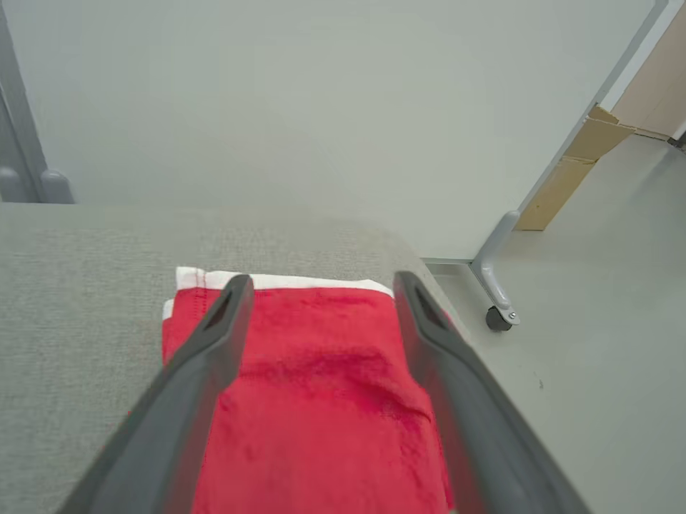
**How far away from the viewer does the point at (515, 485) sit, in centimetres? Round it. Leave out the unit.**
6

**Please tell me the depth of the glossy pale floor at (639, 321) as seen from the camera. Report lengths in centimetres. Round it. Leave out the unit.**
107

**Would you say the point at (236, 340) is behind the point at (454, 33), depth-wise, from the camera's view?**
No.

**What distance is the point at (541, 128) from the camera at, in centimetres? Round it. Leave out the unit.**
77

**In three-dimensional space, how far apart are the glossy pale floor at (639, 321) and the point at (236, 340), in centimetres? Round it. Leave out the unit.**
133

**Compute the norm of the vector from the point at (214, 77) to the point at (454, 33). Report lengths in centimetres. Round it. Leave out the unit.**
39

